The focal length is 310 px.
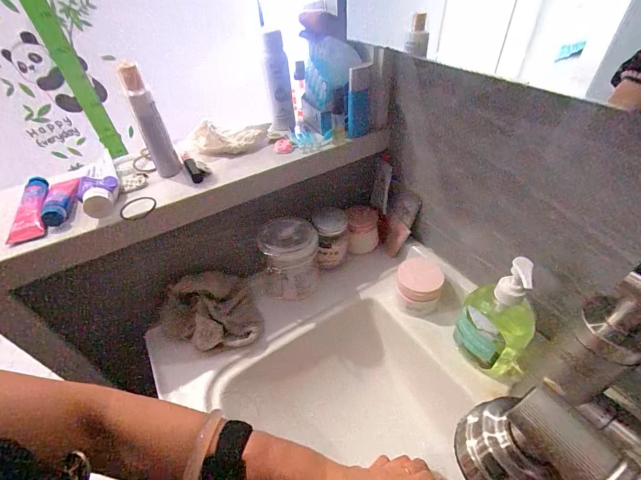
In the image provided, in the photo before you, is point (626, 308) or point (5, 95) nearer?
point (626, 308)

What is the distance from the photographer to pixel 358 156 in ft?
1.70

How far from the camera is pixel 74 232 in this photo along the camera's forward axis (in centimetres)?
36.9

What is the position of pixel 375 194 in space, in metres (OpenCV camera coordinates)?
(0.096, -0.079, 0.550)

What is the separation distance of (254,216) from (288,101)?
21.2 cm

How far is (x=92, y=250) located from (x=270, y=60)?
0.37 metres

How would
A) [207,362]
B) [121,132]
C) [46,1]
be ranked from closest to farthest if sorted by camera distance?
1. [207,362]
2. [46,1]
3. [121,132]

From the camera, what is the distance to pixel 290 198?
1.615ft

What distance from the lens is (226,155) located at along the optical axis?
0.48 metres

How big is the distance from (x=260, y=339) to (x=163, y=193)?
0.26 meters

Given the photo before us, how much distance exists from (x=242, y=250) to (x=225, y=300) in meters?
0.09

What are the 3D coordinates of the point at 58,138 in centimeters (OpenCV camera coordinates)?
(-108.7, -42.0, 130.2)

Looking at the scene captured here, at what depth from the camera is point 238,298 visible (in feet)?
1.67

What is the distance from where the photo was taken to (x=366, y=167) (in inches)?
20.92

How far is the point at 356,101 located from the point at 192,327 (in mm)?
436

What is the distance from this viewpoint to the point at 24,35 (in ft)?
3.63

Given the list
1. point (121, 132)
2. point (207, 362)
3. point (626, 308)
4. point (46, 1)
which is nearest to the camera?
point (626, 308)

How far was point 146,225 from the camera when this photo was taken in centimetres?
39.7

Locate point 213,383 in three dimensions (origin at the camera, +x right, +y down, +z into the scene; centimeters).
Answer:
(-15.7, 21.0, 46.1)

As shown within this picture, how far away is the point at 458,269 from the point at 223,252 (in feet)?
1.25

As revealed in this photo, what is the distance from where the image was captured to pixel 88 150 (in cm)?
135.0

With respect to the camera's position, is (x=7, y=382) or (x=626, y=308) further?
(x=626, y=308)

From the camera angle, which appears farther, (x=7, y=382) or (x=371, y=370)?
(x=371, y=370)
